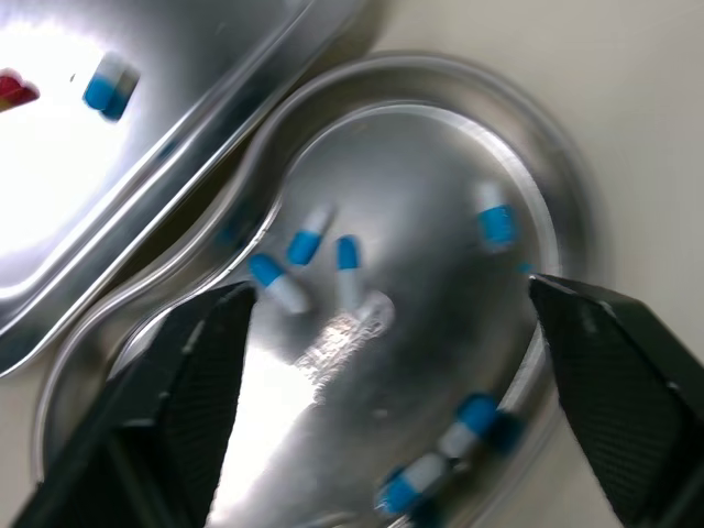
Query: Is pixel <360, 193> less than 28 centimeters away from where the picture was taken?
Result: Yes.
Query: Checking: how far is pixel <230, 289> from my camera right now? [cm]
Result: 9.0
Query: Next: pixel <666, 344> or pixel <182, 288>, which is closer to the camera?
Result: pixel <666, 344>
